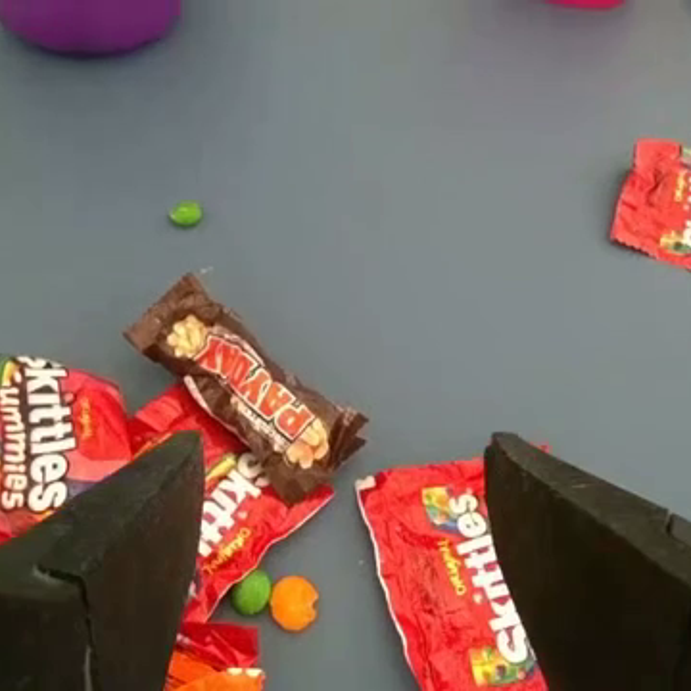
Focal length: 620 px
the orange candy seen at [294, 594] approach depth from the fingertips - 0.07 m
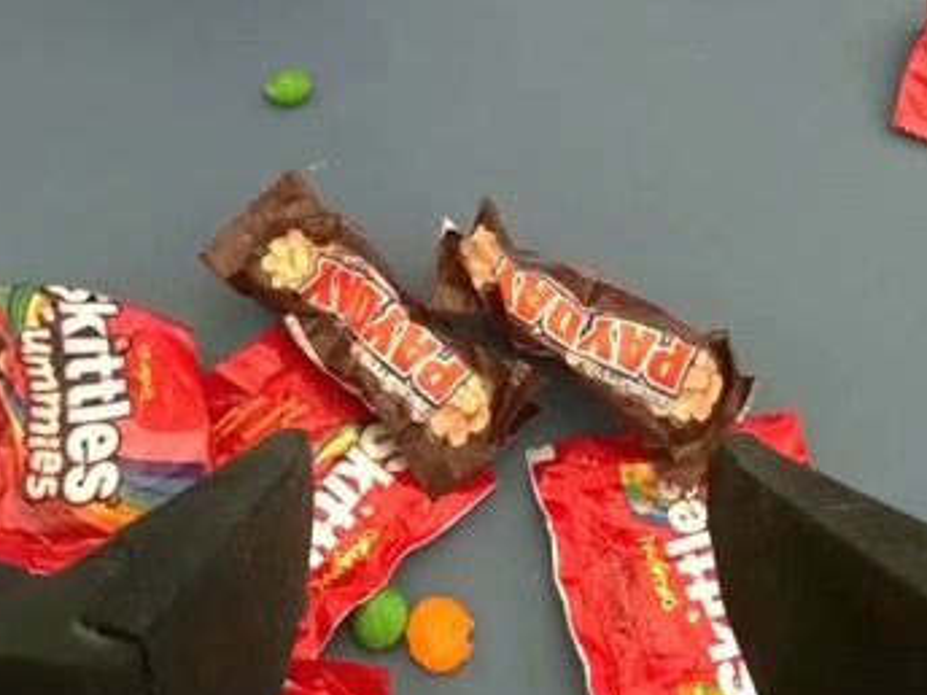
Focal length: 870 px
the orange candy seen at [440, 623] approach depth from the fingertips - 0.07 m
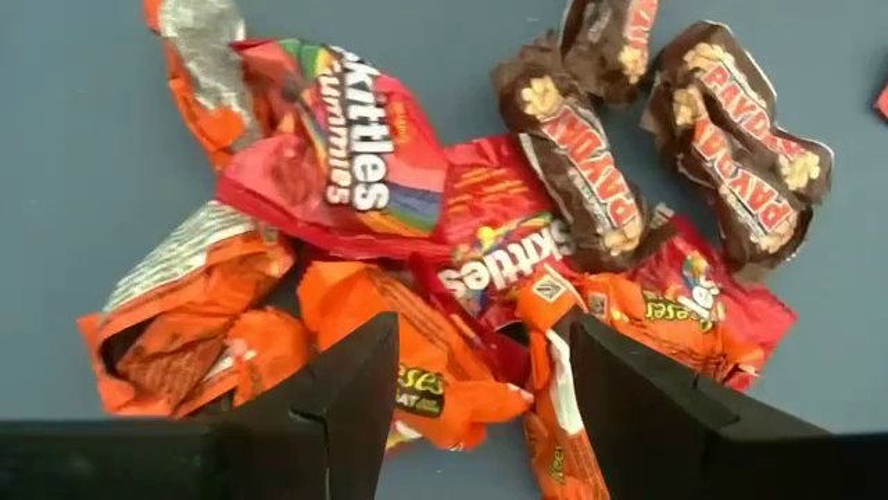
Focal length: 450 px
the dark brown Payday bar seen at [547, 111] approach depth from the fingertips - 0.08 m
